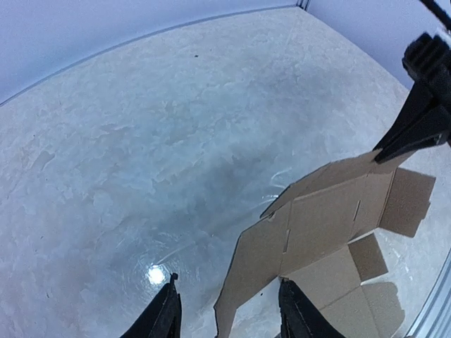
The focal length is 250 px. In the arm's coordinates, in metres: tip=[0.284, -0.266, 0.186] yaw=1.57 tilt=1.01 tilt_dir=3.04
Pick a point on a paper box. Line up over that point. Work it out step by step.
Paper box: at (301, 242)
Spot straight below the gripper: (205, 301)
Error right in the picture ≈ 0.093 m
Error up in the picture ≈ 0.054 m
Picture right, in the arm's axes = (cos(yaw), sin(yaw)) = (cos(1.57), sin(1.57)) = (0.001, 1.000)
Picture up, in the arm's axes = (-sin(yaw), cos(yaw)) = (-1.000, 0.001)
Move = error right × picture right + error up × picture up = 0.093 × (0.001, 1.000) + 0.054 × (-1.000, 0.001) = (-0.054, 0.093) m
Target = tip + move = (0.284, -0.266) + (-0.054, 0.093) = (0.230, -0.173) m
Distance to move = √((-0.054)² + 0.093²) = 0.108 m
Lined up before moving (within 0.02 m)? 0.108 ≥ 0.02, so no
